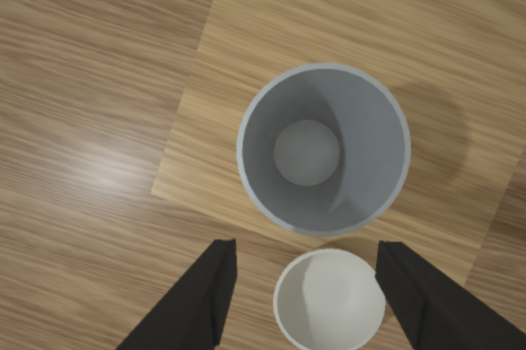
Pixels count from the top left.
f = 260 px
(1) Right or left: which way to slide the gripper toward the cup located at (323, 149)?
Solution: right
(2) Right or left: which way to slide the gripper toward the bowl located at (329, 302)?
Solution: right
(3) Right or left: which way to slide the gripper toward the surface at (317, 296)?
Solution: right
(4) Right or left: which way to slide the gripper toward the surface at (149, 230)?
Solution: left
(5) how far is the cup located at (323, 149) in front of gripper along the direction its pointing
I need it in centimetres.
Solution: 13.1
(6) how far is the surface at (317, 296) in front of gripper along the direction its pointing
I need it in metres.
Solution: 0.107
